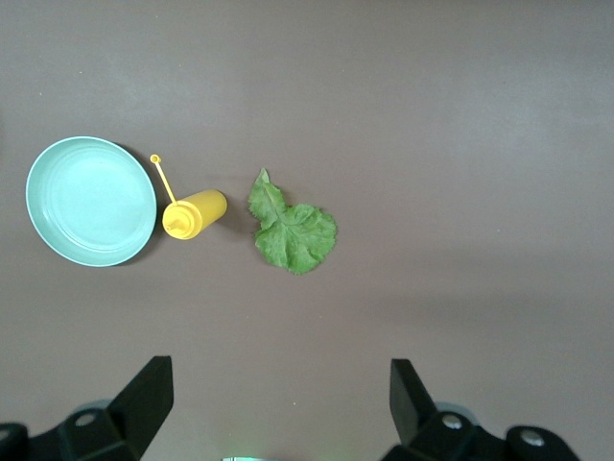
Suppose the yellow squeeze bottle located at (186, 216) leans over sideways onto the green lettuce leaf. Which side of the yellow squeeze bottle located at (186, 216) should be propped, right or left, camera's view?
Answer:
right
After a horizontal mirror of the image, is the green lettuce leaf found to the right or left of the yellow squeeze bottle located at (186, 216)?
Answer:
left
